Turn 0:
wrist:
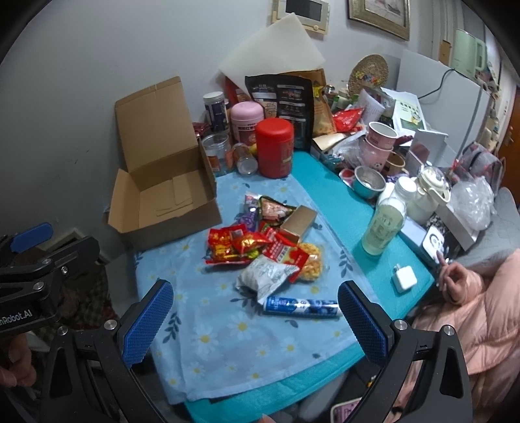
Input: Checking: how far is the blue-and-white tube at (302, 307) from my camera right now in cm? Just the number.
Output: 31.4
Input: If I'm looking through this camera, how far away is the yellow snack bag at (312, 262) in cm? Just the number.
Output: 36.7
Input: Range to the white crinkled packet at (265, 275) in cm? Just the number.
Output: 32.4
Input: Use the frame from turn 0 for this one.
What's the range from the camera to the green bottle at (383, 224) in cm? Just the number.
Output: 31.7
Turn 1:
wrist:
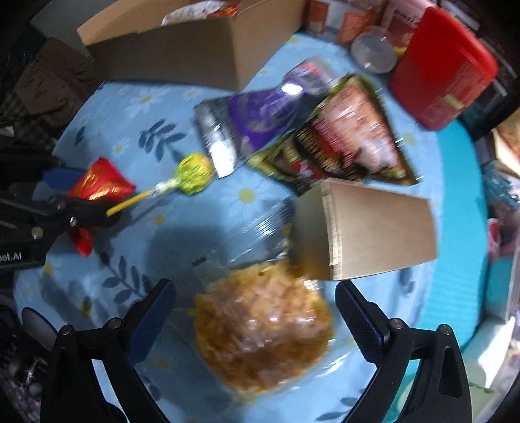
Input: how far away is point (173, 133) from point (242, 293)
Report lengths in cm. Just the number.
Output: 14.3
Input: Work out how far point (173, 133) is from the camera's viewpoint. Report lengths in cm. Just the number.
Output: 15.3
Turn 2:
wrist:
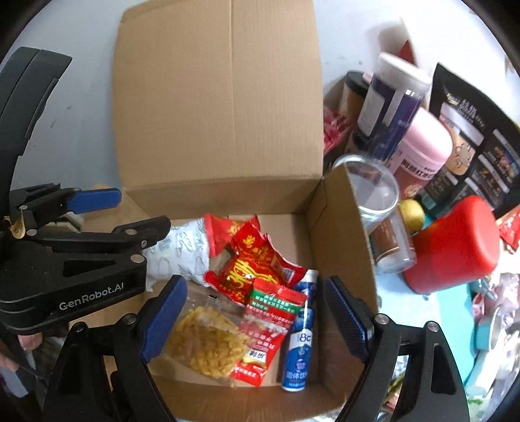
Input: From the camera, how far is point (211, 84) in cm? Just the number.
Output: 15.3
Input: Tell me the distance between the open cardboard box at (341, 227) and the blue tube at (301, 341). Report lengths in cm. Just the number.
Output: 12.6
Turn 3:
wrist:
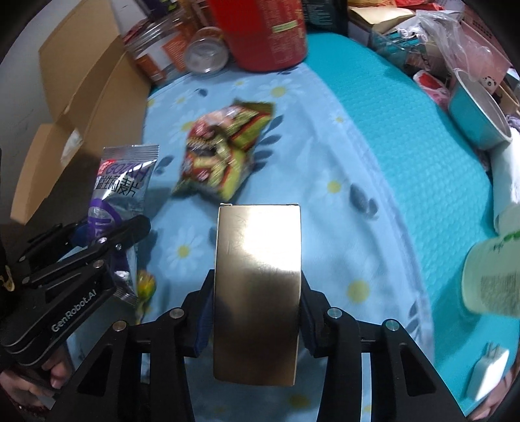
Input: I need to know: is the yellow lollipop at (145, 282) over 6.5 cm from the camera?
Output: yes
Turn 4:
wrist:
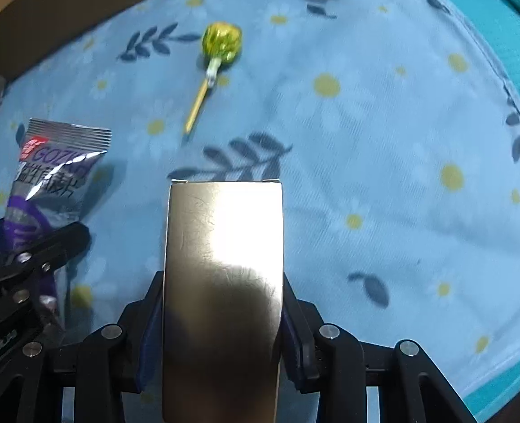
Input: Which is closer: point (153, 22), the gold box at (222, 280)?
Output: gold box at (222, 280)
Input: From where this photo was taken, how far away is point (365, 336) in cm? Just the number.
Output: 12.2
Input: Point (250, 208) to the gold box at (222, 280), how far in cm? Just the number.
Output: 2.6
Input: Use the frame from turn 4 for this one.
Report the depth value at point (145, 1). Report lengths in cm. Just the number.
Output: 18.1
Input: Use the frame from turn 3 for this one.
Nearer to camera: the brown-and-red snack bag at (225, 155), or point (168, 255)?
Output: brown-and-red snack bag at (225, 155)
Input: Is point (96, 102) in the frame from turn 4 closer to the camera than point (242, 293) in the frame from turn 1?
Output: no
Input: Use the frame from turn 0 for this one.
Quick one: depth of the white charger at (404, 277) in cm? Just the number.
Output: 32.1
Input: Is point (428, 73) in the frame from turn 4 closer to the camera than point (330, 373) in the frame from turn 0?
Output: yes
